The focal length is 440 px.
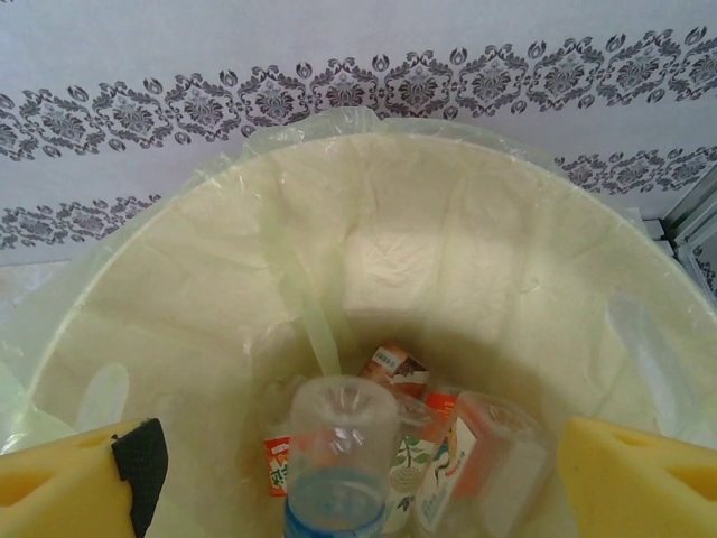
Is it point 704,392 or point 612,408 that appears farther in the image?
point 612,408

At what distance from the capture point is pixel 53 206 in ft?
1.496

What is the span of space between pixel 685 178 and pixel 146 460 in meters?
0.583

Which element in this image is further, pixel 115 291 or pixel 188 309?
pixel 188 309

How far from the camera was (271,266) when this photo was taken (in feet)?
0.874

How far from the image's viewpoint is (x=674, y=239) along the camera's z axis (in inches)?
20.93

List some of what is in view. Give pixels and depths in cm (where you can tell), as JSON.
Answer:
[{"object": "clear blue-labelled bottle", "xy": [342, 448]}, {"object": "bin", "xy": [448, 247], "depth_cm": 26.9}]

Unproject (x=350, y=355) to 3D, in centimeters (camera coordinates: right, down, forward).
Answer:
(-0.8, 7.4, 40.1)

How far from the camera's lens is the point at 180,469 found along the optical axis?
252 mm

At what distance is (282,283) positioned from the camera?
0.285 m

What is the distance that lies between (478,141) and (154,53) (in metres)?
0.252

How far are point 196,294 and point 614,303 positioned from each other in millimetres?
209

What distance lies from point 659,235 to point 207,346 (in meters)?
0.541

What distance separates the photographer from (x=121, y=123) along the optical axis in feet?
1.213

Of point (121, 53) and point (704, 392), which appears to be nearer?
point (704, 392)

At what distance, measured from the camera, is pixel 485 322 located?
1.013 feet

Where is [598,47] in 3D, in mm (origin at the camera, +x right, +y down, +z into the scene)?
(184, -174, 335)

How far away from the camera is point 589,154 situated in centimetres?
43.9
